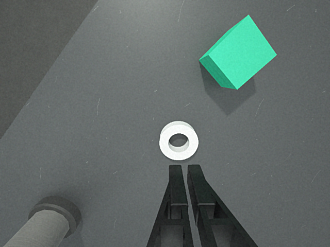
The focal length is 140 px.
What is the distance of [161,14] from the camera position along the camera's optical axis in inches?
7.16

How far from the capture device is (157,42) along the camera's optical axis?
0.628 ft

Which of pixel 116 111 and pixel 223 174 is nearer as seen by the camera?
pixel 116 111

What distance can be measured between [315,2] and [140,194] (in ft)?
1.23

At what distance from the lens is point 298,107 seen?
21.5cm

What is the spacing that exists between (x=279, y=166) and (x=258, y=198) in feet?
0.24

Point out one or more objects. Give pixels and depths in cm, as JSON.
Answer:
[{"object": "cube", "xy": [238, 54], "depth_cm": 14.9}]

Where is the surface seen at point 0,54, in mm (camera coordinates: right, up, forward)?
(-1052, 440, 922)

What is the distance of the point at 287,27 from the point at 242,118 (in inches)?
4.95

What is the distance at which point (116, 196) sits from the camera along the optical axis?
0.27 m

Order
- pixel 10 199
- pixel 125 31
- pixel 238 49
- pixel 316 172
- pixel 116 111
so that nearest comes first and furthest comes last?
pixel 238 49
pixel 125 31
pixel 116 111
pixel 316 172
pixel 10 199

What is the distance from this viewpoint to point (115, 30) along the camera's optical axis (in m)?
0.19

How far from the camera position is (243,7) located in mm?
178

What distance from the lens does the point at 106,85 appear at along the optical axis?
20.9 cm

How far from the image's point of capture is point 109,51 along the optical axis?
0.20m

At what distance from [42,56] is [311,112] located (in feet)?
4.24

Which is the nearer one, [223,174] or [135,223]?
[223,174]

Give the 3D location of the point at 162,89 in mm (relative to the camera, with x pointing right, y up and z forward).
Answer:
(-3, 49, 210)
